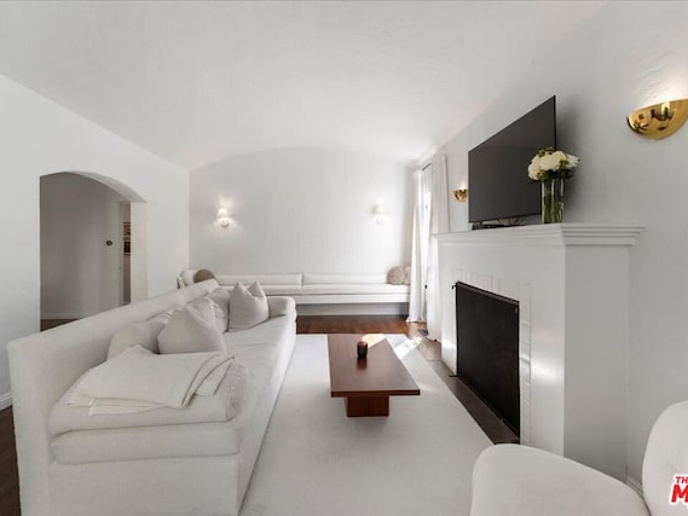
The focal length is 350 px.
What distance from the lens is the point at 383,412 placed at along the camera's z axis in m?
2.40

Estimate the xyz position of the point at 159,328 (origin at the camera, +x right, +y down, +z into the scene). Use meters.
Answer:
(-1.12, 0.42, 2.11)

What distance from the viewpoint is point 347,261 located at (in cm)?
631

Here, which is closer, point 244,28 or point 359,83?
point 244,28

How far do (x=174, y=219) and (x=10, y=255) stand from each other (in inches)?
122

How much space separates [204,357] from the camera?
1696 millimetres

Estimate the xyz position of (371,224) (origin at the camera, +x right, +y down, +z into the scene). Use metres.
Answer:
(0.50, -0.61, 6.34)

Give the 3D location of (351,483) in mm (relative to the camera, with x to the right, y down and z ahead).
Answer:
(35, 1123, 1742)

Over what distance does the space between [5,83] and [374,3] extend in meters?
2.80

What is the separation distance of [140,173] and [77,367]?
3632mm

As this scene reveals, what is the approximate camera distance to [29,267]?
9.34 feet

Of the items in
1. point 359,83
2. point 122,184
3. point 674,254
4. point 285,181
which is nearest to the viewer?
point 674,254

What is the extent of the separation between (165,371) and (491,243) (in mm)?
2184

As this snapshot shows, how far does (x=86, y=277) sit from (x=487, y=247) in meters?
5.79

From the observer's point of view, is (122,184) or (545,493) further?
(122,184)

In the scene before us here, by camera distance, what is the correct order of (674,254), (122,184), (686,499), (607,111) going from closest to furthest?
(686,499)
(674,254)
(607,111)
(122,184)

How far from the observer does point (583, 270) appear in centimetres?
173

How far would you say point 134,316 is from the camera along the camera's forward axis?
7.45 ft

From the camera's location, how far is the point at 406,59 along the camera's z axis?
2786mm

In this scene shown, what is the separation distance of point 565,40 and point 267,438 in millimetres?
3109

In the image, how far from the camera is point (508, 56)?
99.9 inches

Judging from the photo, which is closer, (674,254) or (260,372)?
(674,254)

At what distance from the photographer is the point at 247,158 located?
6293mm
